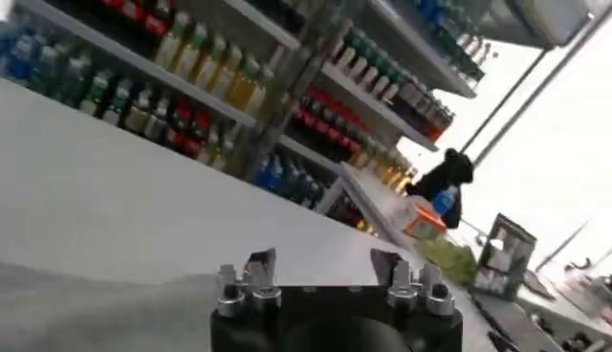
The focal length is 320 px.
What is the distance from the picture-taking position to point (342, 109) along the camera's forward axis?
1569 mm

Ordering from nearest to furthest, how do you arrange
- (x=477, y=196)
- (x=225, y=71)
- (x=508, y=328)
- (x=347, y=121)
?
1. (x=508, y=328)
2. (x=225, y=71)
3. (x=347, y=121)
4. (x=477, y=196)

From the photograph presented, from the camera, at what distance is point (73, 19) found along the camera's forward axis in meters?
0.973

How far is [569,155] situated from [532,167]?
381 mm

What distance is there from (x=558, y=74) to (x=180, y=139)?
291.3 cm

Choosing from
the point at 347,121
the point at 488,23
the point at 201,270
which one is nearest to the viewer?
the point at 201,270

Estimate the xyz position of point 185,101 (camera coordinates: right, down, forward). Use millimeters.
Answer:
(-520, -334, 1341)

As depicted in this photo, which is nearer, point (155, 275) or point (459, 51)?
point (155, 275)

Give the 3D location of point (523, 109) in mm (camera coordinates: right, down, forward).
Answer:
(1783, -582, 2577)

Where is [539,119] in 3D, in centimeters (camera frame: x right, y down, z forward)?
(199.6, -52.4, 268.3)

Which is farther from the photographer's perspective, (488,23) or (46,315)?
(488,23)

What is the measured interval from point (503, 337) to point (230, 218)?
0.754 metres

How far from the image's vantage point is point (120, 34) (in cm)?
107.7

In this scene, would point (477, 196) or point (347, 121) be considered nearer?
point (347, 121)

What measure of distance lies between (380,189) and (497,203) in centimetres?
232.4

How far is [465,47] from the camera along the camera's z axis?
61.08 inches

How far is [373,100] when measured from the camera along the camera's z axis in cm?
146.1

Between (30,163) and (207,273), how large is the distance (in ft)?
0.718

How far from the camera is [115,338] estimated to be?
0.787 feet

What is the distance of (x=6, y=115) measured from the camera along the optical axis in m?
0.364

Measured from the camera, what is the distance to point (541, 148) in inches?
113.16

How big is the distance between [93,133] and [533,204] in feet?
12.554

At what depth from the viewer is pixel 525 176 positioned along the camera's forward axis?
299.8 centimetres
